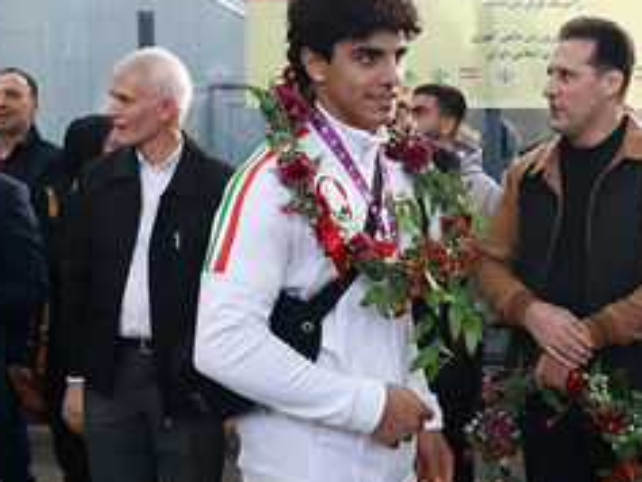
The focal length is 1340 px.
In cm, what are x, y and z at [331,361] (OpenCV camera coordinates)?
(2, 21, 240)

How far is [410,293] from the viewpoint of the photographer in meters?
2.40

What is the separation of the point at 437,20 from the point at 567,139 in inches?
143

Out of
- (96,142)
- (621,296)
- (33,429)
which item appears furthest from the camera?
(33,429)

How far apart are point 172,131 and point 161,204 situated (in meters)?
0.27

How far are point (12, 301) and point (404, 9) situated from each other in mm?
1892

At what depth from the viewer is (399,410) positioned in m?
2.31

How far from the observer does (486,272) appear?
3468 mm

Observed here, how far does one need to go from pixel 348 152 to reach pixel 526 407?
1253 mm

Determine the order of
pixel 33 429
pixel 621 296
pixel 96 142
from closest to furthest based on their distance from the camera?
pixel 621 296 < pixel 96 142 < pixel 33 429

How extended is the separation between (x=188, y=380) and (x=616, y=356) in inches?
51.4

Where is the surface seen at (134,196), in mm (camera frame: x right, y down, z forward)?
(-522, -127, 3825)

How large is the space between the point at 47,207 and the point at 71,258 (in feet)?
4.85

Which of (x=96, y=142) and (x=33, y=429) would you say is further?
(x=33, y=429)

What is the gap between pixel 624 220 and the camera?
3.32 meters

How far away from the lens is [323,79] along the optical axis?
2452 mm

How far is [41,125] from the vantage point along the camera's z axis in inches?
298

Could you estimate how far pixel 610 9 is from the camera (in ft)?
22.6

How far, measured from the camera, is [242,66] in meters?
7.66

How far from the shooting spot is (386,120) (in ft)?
8.40

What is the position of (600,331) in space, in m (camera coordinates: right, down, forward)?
(0.68, 0.22, 3.25)

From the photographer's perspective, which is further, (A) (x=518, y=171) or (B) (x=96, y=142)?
(B) (x=96, y=142)

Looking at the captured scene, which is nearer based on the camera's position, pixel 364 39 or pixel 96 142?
pixel 364 39
